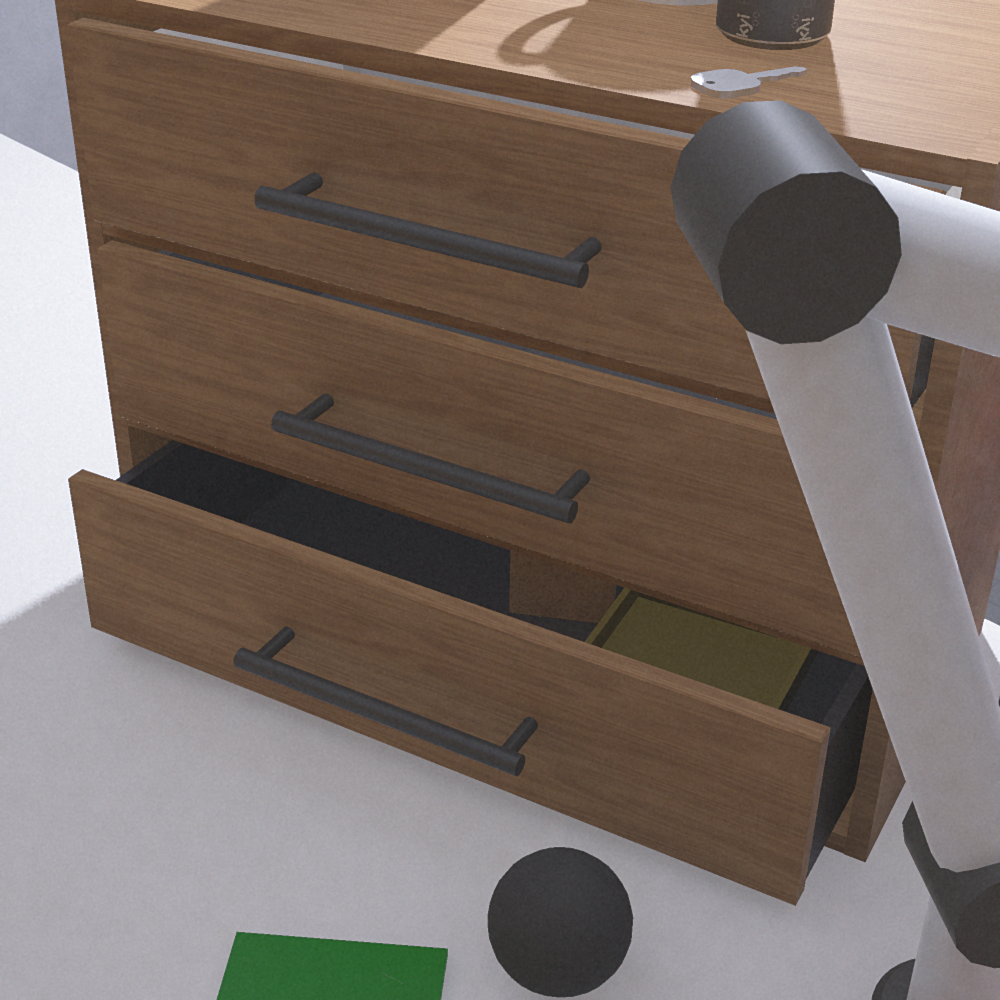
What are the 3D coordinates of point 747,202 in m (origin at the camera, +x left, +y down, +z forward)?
(-0.068, -0.082, 0.446)

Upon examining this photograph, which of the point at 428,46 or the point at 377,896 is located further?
the point at 377,896

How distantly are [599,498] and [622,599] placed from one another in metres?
0.186

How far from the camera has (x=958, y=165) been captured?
0.626 m

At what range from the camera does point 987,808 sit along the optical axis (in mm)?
601

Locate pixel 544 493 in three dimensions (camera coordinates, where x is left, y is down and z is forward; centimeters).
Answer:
(-2.1, -0.3, 75.3)

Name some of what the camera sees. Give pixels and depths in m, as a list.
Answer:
- ball (560,922): 0.709 m

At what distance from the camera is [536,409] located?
30.32 inches

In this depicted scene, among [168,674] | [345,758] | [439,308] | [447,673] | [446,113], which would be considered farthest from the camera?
[168,674]

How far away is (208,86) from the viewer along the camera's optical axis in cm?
77.5

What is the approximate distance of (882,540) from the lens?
20.71 inches

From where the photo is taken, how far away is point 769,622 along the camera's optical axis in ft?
2.501

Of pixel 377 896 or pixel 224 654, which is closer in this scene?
pixel 377 896

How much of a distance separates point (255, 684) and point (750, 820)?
0.293 metres

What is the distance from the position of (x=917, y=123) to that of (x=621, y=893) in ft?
1.171

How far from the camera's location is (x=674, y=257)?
2.275 feet

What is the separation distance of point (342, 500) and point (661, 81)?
45.0 centimetres

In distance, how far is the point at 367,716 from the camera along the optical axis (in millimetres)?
812
